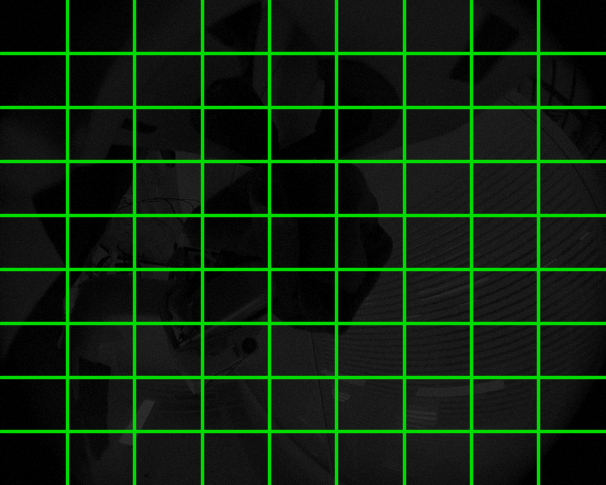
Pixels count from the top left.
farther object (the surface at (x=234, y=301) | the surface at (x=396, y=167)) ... The surface at (x=396, y=167)
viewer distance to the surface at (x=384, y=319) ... 387 mm
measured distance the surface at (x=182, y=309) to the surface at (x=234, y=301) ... 84 mm
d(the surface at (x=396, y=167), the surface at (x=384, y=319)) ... 498 mm
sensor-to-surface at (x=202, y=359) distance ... 95 mm
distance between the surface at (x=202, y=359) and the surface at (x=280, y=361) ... 1073 mm
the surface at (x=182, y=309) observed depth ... 104 mm
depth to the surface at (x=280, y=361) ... 853 mm
